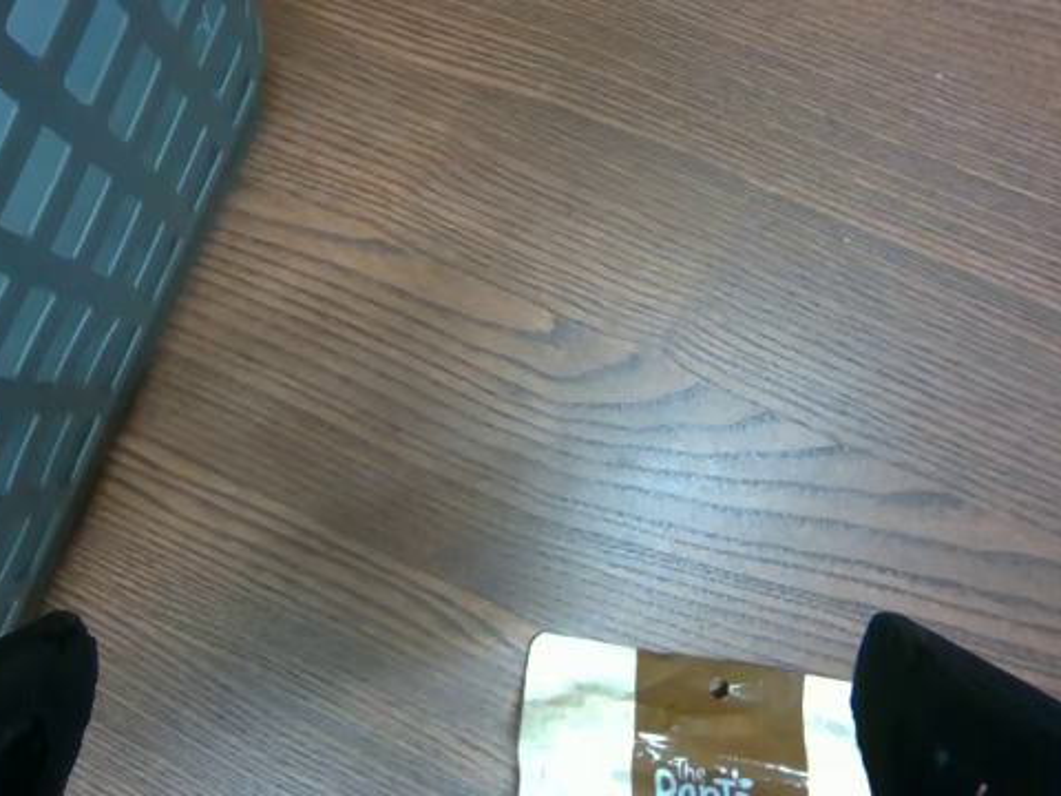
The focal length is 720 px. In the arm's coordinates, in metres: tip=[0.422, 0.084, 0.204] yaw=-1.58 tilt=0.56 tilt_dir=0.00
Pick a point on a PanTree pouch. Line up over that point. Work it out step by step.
PanTree pouch: at (646, 721)
Going straight down, the gripper lands at: (463, 531)
Gap right in the picture ≈ 0.073 m
Gap up in the picture ≈ -0.073 m
Picture right, in the arm's axes = (cos(yaw), sin(yaw)) = (cos(-1.58), sin(-1.58)) = (-0.009, -1.000)
Picture up, in the arm's axes = (-sin(yaw), cos(yaw)) = (1.000, -0.009)
Move = gap right × picture right + gap up × picture up = 0.073 × (-0.009, -1.000) + (-0.073) × (1.000, -0.009) = (-0.074, -0.072) m
Target = tip + move = (0.422, 0.084) + (-0.074, -0.072) = (0.348, 0.012) m
Distance to move = √((-0.074)² + (-0.072)²) = 0.103 m
Already lined up (within 0.02 m)? 0.103 ≥ 0.02, so no
